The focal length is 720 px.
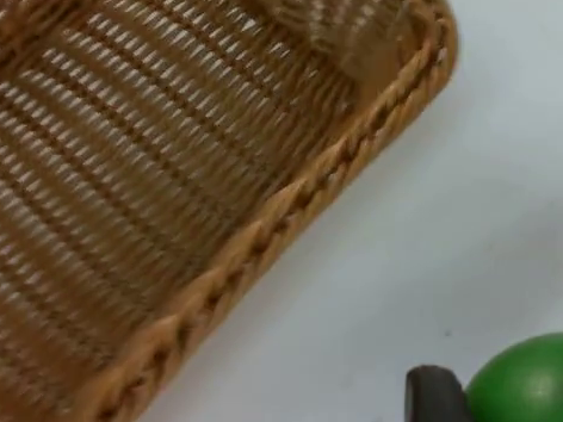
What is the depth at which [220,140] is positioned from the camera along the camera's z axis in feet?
1.386

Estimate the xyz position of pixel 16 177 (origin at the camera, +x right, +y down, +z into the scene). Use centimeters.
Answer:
(-15.0, -1.9, 42.4)

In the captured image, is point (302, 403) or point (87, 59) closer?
point (302, 403)

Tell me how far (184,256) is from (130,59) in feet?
0.439

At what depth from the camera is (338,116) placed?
1.385ft

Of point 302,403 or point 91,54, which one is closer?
point 302,403

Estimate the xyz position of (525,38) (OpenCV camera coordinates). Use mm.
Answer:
(147, -104, 437)

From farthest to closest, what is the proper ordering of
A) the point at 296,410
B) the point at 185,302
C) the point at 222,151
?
1. the point at 222,151
2. the point at 296,410
3. the point at 185,302

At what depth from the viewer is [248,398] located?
0.367 metres

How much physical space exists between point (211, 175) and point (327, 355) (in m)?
0.121

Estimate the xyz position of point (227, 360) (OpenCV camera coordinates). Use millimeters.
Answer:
(-28, 77, 376)

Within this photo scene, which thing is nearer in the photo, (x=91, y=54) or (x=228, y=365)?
(x=228, y=365)

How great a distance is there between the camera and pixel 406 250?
1.282 ft

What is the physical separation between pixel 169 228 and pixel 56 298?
0.069 meters

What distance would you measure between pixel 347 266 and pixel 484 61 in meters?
0.153

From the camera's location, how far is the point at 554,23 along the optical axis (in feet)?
1.444

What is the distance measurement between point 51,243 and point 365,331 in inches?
6.99

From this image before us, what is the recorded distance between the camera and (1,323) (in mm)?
391

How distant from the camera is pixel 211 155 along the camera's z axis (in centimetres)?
41.9

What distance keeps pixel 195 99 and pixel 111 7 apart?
0.087 metres

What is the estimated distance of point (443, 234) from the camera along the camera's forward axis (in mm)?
393

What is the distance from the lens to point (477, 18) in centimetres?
44.5

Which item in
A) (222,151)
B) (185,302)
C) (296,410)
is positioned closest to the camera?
(185,302)
